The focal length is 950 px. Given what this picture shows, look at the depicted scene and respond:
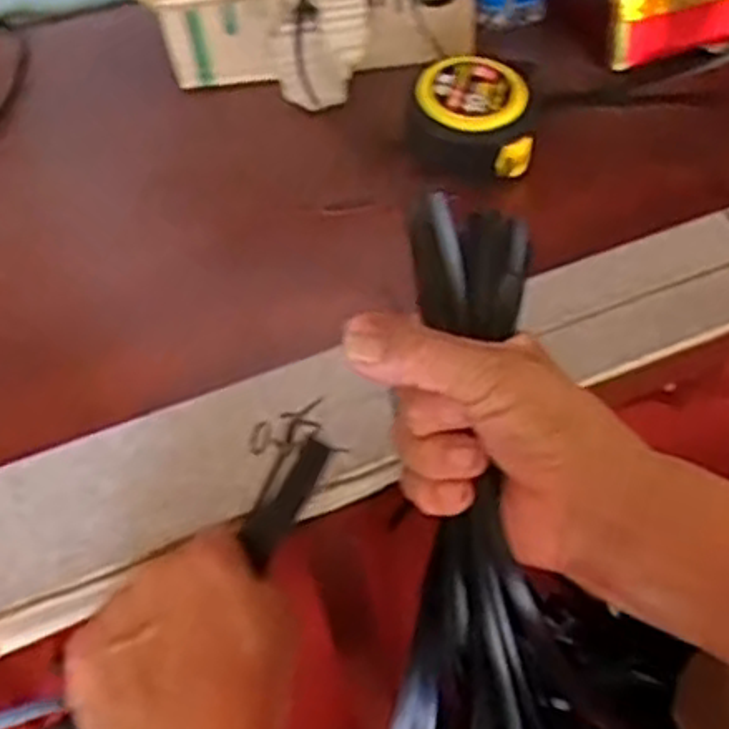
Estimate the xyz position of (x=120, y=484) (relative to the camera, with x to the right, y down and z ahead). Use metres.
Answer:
(-0.123, 0.060, 0.499)

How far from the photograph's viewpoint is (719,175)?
641 millimetres

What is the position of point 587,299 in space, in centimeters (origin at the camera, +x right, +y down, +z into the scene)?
(12.7, -3.7, 53.5)

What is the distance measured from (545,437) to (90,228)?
0.428 m

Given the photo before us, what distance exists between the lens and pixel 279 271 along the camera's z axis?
2.031 feet

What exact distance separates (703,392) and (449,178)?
20.91 inches

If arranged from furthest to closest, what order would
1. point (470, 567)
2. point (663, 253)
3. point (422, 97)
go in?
point (422, 97)
point (663, 253)
point (470, 567)

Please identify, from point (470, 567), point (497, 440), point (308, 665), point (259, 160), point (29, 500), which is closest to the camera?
point (497, 440)

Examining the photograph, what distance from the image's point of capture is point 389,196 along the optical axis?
601mm

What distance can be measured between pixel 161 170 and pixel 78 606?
0.343 m

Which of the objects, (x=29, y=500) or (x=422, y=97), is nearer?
(x=29, y=500)

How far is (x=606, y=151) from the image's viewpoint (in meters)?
0.634

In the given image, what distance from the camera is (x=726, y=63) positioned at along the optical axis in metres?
0.682

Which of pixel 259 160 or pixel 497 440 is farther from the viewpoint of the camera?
pixel 259 160

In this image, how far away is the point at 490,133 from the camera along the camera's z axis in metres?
0.584

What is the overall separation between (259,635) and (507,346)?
0.148m

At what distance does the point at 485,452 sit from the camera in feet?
1.209

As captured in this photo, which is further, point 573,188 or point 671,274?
point 573,188

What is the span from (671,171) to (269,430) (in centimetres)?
33.5

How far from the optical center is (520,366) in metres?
0.359

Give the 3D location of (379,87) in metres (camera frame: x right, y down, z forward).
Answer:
(0.011, -0.202, 0.680)

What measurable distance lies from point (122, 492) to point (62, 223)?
252 mm

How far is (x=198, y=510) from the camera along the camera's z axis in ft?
1.595
